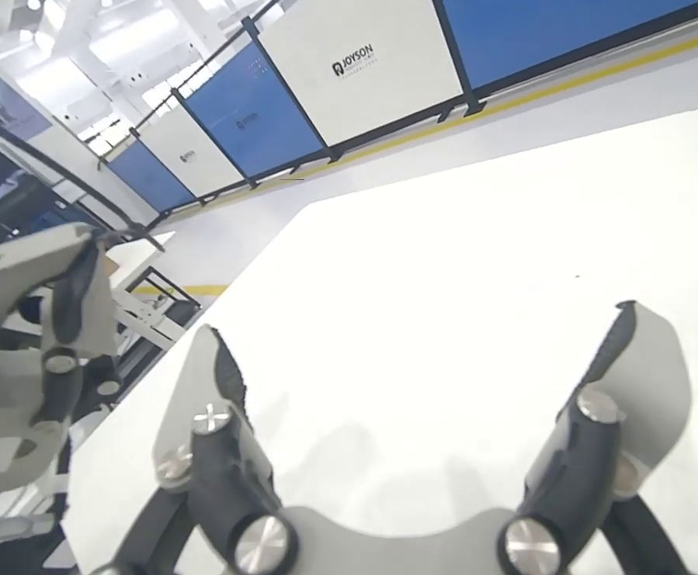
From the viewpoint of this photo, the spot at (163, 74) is 496.7 centimeters away.
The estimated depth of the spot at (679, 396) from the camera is 6.1 centimeters.
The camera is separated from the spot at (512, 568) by 4.7 centimeters.
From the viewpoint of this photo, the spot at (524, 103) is 187.3 centimeters away.
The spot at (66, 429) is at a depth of 18.4 centimeters.
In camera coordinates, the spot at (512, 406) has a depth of 21.2 centimeters.
